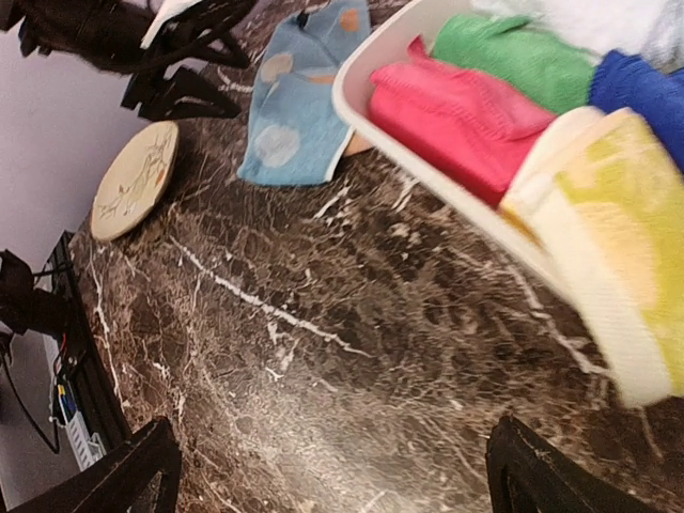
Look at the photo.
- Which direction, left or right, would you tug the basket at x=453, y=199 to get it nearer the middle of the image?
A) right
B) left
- B) left
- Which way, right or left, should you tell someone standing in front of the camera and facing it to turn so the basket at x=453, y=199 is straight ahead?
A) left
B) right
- A) left
